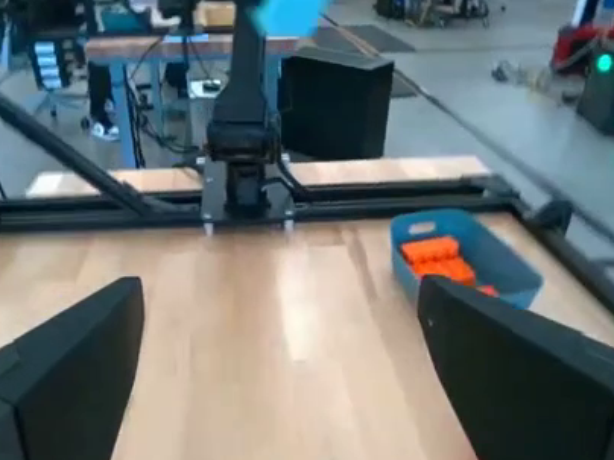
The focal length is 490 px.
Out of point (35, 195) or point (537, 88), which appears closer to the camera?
point (35, 195)

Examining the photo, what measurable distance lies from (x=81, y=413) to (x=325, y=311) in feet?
1.54

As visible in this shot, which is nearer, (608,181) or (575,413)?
(575,413)

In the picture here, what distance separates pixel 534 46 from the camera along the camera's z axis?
5322 millimetres

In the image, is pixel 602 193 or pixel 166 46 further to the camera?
pixel 602 193

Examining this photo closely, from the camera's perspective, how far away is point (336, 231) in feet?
2.20

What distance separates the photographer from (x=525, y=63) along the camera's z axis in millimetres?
4790

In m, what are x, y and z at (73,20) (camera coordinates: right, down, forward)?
(-0.912, -0.822, 1.782)

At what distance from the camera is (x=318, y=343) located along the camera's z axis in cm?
49.0

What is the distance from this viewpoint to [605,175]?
2898 millimetres

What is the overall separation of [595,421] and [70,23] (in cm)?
212.4

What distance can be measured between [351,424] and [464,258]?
10.33 inches

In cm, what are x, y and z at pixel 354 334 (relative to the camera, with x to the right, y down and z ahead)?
(4.6, 10.5, 50.6)

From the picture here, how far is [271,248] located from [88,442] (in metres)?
0.55

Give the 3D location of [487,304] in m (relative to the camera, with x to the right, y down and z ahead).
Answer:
(0.032, 0.013, 0.094)

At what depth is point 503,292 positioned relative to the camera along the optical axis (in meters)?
0.54

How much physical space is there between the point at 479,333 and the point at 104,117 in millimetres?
3042

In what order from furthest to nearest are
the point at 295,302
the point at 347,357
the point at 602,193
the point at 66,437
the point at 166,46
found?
1. the point at 602,193
2. the point at 166,46
3. the point at 295,302
4. the point at 347,357
5. the point at 66,437

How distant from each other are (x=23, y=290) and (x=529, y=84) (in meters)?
4.54

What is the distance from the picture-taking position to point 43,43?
169.6 cm

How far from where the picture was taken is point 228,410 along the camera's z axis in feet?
1.37

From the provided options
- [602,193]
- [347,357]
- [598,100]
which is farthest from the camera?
[598,100]

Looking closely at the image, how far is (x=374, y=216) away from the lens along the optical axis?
701mm
